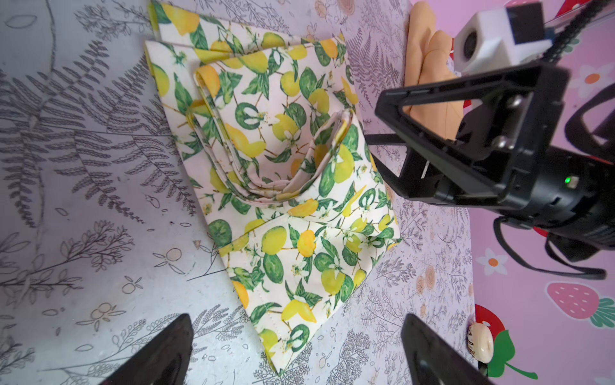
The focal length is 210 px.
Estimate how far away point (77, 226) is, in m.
0.12
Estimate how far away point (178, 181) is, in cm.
14.6
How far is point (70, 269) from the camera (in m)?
0.11
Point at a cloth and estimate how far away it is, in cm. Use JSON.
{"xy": [259, 98], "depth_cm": 16.3}
